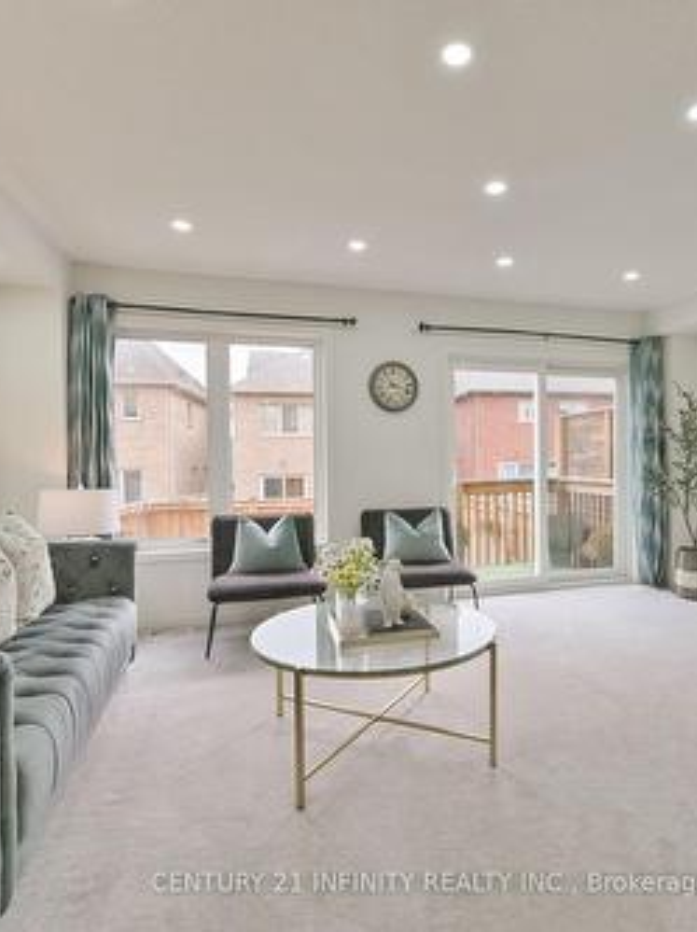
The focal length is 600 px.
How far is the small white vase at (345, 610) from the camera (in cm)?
249.0
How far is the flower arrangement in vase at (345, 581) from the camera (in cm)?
250.8
